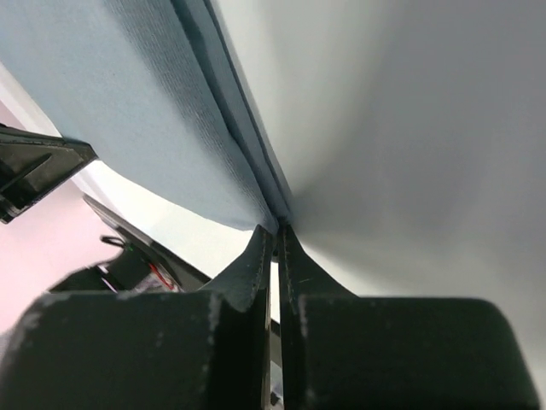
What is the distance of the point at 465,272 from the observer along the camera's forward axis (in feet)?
0.343

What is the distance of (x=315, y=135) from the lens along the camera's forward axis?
109 millimetres

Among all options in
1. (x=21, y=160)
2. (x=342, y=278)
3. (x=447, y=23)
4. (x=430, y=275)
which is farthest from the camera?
(x=21, y=160)

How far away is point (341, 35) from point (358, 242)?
0.252 ft

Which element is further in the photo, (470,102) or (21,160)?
(21,160)

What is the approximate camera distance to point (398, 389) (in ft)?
0.106

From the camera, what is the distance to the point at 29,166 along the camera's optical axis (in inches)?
11.64

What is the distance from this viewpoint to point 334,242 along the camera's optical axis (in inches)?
5.58

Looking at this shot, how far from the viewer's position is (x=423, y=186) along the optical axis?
0.094 metres

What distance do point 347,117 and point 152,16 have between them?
0.267 ft

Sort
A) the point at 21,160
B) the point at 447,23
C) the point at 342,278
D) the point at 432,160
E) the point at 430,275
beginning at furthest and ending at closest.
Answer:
1. the point at 21,160
2. the point at 342,278
3. the point at 430,275
4. the point at 432,160
5. the point at 447,23

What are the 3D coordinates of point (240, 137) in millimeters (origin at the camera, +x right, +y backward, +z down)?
(-13, -142, -31)

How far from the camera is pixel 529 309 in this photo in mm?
97

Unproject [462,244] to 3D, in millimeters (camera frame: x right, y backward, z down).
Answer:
(58, -98, 10)

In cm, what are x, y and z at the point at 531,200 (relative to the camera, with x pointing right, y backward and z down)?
(6.2, -7.7, -0.3)

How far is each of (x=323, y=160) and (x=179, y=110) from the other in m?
0.075

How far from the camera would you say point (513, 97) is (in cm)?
6.6

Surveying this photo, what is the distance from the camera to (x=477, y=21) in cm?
6.2

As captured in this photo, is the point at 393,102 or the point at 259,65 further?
the point at 259,65

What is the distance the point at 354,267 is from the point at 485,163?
7.8 cm

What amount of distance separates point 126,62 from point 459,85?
0.139m

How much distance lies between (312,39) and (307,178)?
5.1 cm

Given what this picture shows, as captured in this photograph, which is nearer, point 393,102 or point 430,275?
point 393,102
